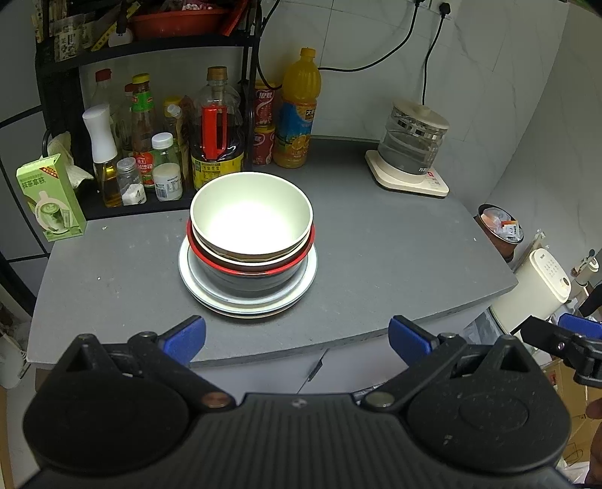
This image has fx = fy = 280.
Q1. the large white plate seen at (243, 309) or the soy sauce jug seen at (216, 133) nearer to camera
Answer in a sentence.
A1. Looking at the large white plate seen at (243, 309) and the soy sauce jug seen at (216, 133), what sits nearer the lens is the large white plate.

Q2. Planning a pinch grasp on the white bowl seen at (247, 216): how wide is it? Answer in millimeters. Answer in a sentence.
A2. The white bowl seen at (247, 216) has a width of 150 millimeters.

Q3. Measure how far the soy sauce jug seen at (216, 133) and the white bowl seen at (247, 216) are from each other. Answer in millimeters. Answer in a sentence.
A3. The straight-line distance between the soy sauce jug seen at (216, 133) and the white bowl seen at (247, 216) is 184 millimeters.

